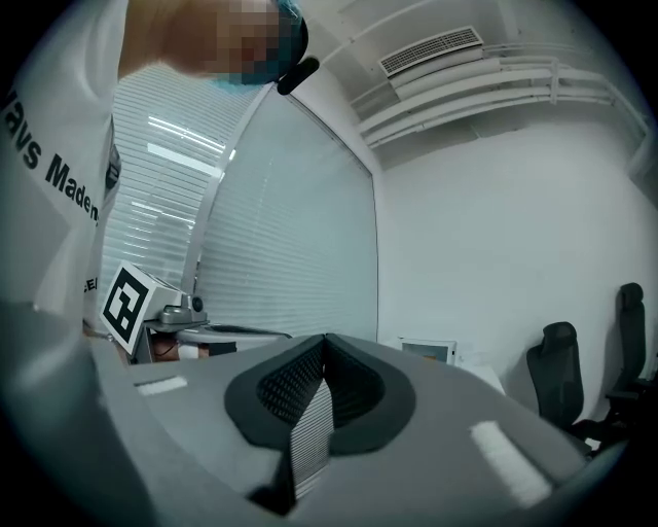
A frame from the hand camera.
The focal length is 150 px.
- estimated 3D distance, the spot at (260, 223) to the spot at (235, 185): 17.2 centimeters
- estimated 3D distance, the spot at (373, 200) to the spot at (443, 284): 94.8 centimeters
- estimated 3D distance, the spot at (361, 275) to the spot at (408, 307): 62.0 centimeters
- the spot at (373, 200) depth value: 132.7 centimeters
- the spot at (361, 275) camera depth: 104.5 centimeters
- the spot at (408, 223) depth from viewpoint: 140.9 centimeters
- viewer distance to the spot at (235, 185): 48.9 centimeters
